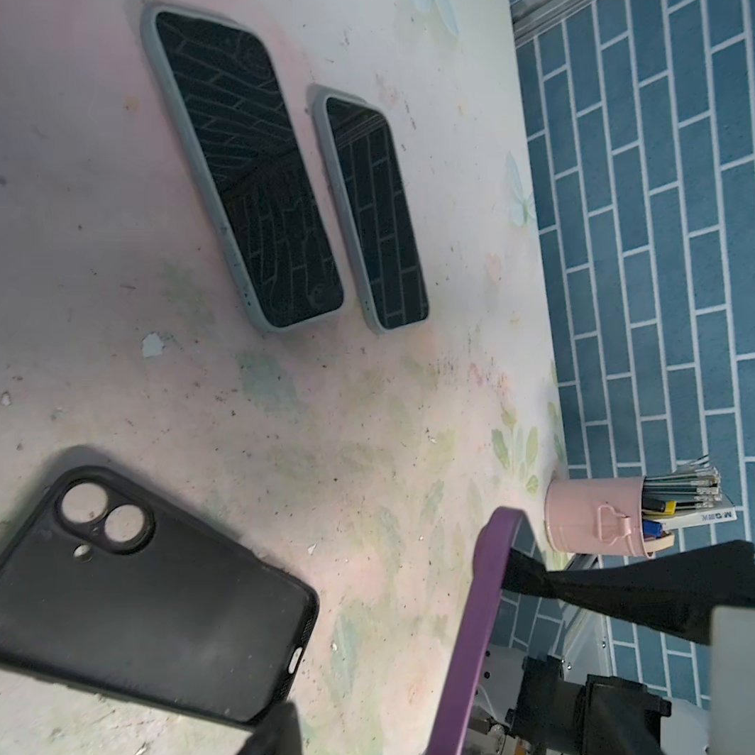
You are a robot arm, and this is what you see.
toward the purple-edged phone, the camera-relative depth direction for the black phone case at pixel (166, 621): closer
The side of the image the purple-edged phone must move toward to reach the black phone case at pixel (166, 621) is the left.
